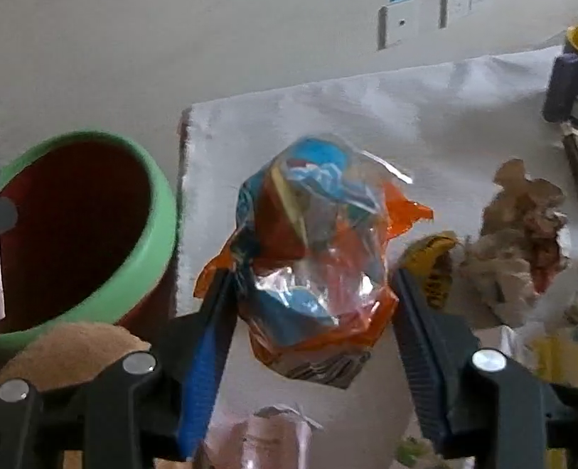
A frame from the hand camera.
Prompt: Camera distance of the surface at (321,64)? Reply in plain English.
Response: Looking through the camera, the surface at (321,64) is about 69.7 cm away.

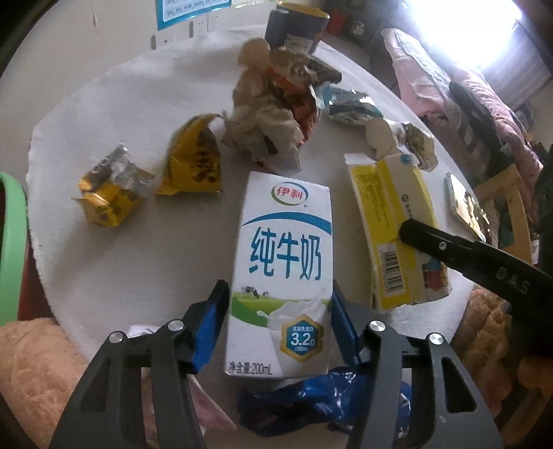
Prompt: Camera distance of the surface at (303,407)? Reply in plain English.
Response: Looking through the camera, the surface at (303,407) is about 8.6 cm away.

